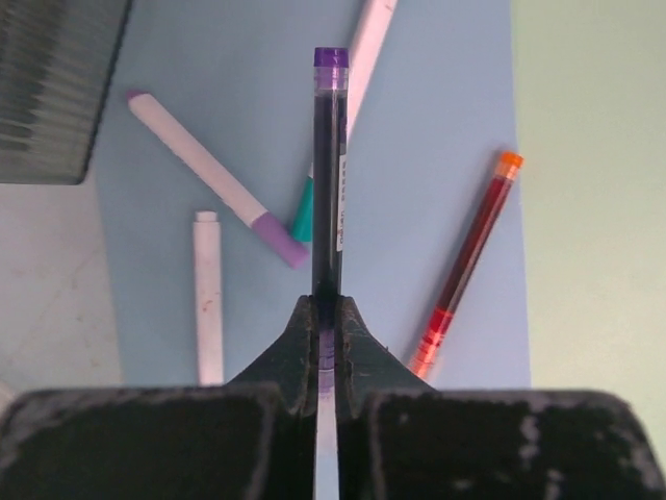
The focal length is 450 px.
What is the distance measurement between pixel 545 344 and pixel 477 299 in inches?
1.51

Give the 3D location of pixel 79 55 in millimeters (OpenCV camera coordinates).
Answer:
(-90, -69, 158)

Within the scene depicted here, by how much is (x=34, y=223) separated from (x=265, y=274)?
0.454 ft

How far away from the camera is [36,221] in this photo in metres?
0.25

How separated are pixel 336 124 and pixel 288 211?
93 millimetres

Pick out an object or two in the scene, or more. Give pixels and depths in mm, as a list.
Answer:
- dark purple-capped pen (329, 177): 137 mm
- blue sheet (414, 125): 208 mm
- short white marker (207, 297): 228 mm
- teal-capped marker (367, 42): 197 mm
- purple cap (279, 239): 220 mm

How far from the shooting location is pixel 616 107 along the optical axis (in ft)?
0.63

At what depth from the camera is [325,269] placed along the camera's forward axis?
144 mm

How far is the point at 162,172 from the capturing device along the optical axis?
0.23 meters

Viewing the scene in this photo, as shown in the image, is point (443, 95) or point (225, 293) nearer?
point (443, 95)

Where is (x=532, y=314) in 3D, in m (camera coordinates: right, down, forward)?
(0.094, 0.030, 0.209)

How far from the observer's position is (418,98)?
20.6cm

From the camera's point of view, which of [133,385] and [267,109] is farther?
[133,385]

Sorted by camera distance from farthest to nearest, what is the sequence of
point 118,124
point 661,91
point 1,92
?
point 118,124
point 661,91
point 1,92

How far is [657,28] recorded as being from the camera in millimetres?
187

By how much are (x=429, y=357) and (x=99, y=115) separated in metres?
0.18

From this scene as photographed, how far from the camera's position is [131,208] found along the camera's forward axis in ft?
0.79

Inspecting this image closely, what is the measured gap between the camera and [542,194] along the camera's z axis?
0.20 meters
